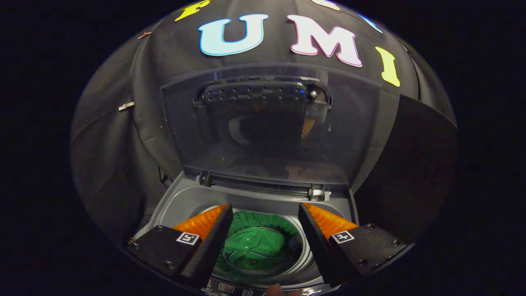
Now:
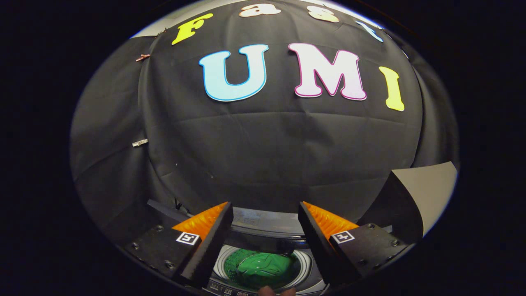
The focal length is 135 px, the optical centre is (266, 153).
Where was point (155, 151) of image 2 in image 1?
[140, 113]
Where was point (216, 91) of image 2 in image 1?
[211, 48]
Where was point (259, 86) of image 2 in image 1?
[255, 43]
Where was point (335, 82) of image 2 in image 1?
[331, 47]
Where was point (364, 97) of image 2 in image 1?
[360, 64]
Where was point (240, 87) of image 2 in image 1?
[235, 44]
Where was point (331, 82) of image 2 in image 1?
[327, 46]
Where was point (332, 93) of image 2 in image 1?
[328, 54]
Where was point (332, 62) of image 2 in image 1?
[329, 33]
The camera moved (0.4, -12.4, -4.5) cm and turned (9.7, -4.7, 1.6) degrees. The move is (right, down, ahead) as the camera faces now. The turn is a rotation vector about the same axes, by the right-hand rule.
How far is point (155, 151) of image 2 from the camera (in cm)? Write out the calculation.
In image 1: (140, 113)
Lens distortion: too large to triangulate
Depth by eye ≈ 60.8 cm
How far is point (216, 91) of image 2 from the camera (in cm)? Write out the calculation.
In image 1: (211, 48)
Lens distortion: too large to triangulate
Depth by eye ≈ 49.3 cm
